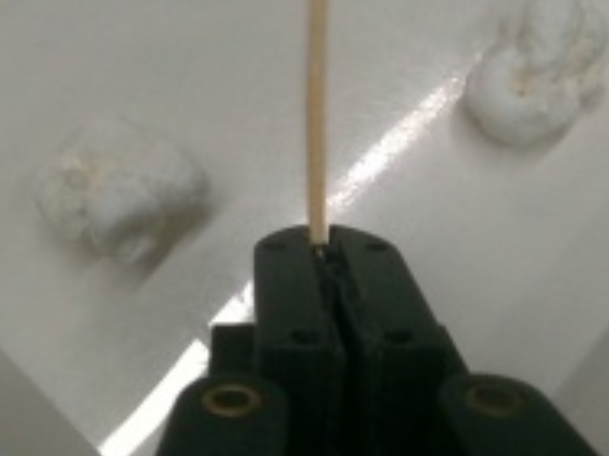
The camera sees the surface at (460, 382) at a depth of 7.4 centimetres.
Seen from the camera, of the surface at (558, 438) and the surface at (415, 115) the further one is the surface at (415, 115).
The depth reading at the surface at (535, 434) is 6.6 centimetres.
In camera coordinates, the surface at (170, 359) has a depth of 11.2 centimetres.
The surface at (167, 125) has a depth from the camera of 12.6 centimetres.
